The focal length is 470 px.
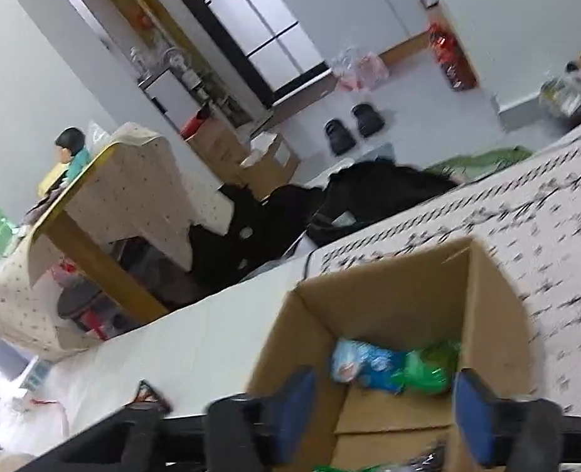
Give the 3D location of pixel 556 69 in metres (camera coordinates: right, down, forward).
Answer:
(0.756, -0.511, 1.159)

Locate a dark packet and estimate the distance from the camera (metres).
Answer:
(424,467), 0.188 metres

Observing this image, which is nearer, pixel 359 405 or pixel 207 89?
pixel 359 405

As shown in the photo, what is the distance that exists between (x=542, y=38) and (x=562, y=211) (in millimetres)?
1055

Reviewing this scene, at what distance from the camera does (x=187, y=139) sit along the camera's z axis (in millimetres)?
1942

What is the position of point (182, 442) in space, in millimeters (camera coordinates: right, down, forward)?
(-23, 40, 85)

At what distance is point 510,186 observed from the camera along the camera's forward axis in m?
0.416

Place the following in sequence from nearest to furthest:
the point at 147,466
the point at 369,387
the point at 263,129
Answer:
1. the point at 147,466
2. the point at 369,387
3. the point at 263,129

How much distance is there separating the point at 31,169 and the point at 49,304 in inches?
22.67

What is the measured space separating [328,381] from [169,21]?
320.5 cm

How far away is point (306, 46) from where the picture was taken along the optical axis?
2.957m

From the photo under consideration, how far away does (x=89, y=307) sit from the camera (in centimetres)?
146.3

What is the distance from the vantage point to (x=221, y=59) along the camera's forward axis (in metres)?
3.100

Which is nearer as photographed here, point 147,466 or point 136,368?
point 147,466

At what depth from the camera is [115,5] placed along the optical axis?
9.372 ft

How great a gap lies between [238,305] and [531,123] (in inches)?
43.36

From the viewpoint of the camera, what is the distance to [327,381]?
0.351m

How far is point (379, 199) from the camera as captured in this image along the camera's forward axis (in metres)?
1.124
